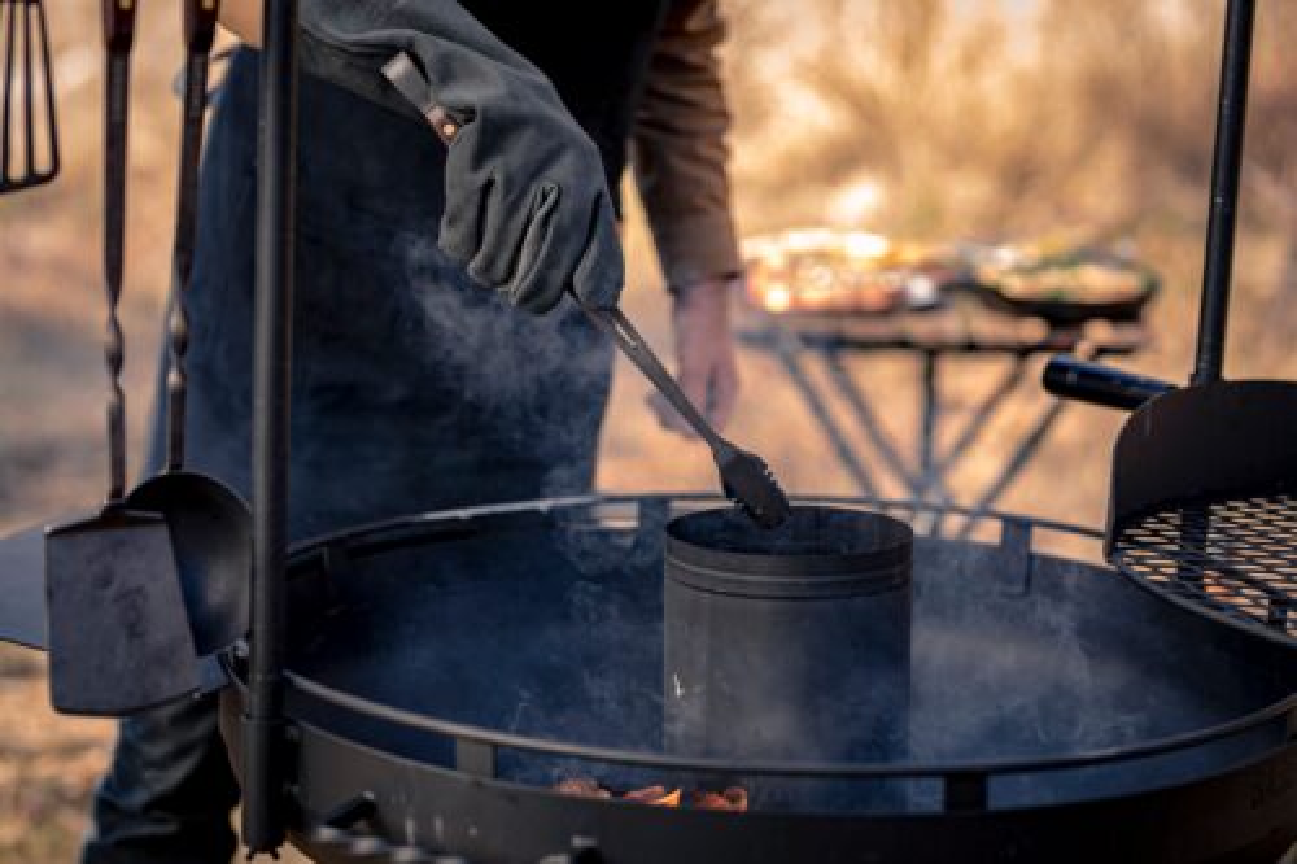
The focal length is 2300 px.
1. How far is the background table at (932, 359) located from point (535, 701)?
About 161 centimetres.
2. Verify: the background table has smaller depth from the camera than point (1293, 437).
No.
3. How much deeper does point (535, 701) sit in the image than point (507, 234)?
About 34 centimetres.
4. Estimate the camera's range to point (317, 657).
About 220 centimetres.
